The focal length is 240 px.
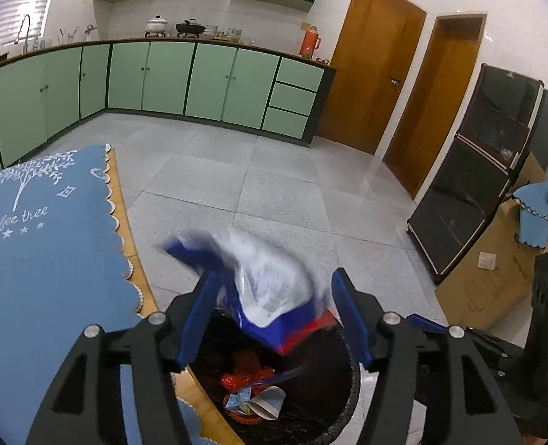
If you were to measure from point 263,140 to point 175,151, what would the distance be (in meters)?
0.80

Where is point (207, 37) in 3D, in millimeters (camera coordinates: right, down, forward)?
(-589, -1623, 1538)

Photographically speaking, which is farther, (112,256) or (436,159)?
(436,159)

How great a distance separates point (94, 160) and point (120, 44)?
2233 millimetres

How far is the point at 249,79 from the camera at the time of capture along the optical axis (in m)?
1.70

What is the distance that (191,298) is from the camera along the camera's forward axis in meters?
0.09

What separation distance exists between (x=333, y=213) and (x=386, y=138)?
1769 millimetres

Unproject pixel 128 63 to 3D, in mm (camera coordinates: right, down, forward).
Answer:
(-1367, -1477, 1512)

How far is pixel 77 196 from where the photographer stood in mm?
223

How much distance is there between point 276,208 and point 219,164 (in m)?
0.52

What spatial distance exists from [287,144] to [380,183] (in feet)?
2.95

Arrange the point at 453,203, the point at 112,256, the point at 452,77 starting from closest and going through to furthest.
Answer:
the point at 112,256, the point at 453,203, the point at 452,77

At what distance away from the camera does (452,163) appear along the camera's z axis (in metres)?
1.02

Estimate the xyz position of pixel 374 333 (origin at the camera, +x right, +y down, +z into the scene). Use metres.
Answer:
(0.035, 0.038, 0.070)

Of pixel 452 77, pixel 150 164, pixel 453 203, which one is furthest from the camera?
pixel 452 77

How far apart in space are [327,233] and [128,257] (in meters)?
1.06

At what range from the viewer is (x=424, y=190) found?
69.27 inches

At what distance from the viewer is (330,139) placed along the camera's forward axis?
255.5 centimetres

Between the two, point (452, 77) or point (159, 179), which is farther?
point (452, 77)

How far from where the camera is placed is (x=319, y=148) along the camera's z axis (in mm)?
2200

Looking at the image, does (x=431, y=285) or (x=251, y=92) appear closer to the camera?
(x=431, y=285)

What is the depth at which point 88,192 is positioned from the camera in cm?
23.4

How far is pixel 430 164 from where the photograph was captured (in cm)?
182.0
